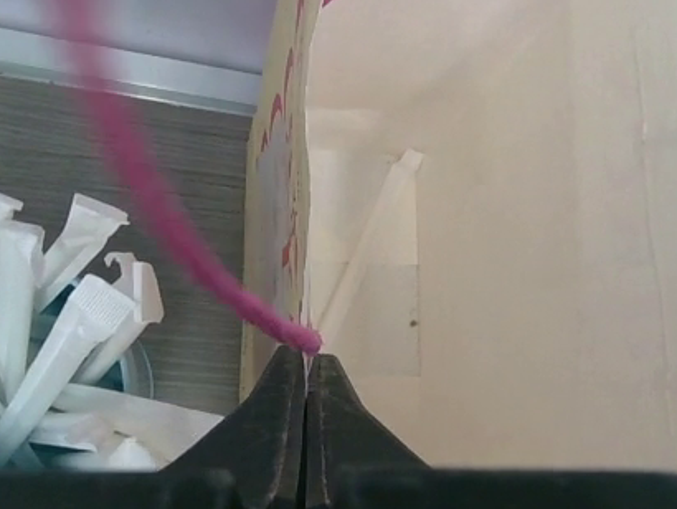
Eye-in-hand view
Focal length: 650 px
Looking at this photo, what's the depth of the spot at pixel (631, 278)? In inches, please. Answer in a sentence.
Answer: The camera depth at the spot at pixel (631, 278) is 10.2 inches.
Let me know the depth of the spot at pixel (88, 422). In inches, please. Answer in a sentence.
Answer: The depth of the spot at pixel (88, 422) is 7.8 inches.
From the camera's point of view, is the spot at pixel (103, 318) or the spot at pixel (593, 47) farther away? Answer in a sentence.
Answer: Checking the spot at pixel (593, 47) against the spot at pixel (103, 318), the farther from the camera turns out to be the spot at pixel (593, 47).
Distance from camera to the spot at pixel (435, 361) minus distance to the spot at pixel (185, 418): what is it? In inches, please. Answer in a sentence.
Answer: The depth gap between the spot at pixel (185, 418) and the farther spot at pixel (435, 361) is 6.2 inches.
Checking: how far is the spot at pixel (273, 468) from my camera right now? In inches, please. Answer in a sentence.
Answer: From the viewpoint of this photo, the spot at pixel (273, 468) is 3.1 inches away.
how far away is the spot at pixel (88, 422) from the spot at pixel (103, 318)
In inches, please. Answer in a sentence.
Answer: A straight line from the spot at pixel (103, 318) to the spot at pixel (88, 422) would be 2.3 inches long.
